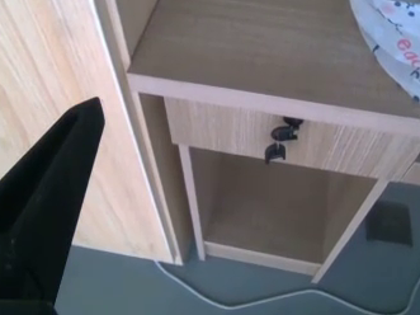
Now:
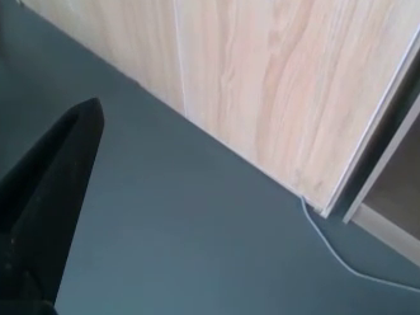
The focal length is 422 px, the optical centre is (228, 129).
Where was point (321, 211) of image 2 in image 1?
[173, 262]
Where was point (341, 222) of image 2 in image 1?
[199, 262]
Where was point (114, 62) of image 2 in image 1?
out of view
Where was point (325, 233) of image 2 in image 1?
[186, 280]
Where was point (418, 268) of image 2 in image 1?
[284, 272]
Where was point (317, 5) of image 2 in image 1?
[16, 105]
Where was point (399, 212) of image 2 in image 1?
[242, 233]
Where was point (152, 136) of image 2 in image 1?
out of view
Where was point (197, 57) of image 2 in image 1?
out of view
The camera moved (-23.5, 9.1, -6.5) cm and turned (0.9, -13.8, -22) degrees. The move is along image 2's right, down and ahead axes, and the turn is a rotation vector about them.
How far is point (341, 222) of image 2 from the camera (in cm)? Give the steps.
Same point in image 1: (199, 262)
Lens distortion: small
With the camera's turn undone = (199, 262) rotated by (-0.9, 13.8, 22) degrees = (249, 268)
Disparity in x = 249 - 341 = -92 px
Pixels from centre = 249 - 228 = 21 px
Depth = (focal length * move right - pixels from centre * move ahead) / disparity = (422 * (-23.5) - 21 * (-6.5)) / (-92) = (-9917 - (-136.5)) / (-92) = -9780.5 / (-92) = 106.3 cm
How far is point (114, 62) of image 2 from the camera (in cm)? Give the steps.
Same point in image 1: out of view, so can't triangulate
Depth by eye: about 116.7 cm
